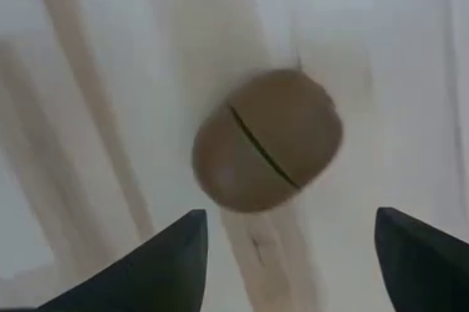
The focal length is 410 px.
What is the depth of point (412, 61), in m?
0.197
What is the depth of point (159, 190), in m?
0.202
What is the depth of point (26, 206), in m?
0.196
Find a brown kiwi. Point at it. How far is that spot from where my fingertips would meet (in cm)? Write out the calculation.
Where the fingertips would meet: pixel (293, 223), depth ≈ 10.9 cm
Brown kiwi: pixel (268, 139), depth ≈ 15.3 cm
Ahead = object depth - fingertip depth = 15.3 - 10.9 = 4.4 cm
Right of the fingertips ≈ -0.5 cm
Down from the fingertips ≈ -2.4 cm
Distance = sqrt(ahead^2 + right^2 + down^2) = sqrt(4.4^2 + (-0.5)^2 + (-2.4)^2) = 5.0 cm
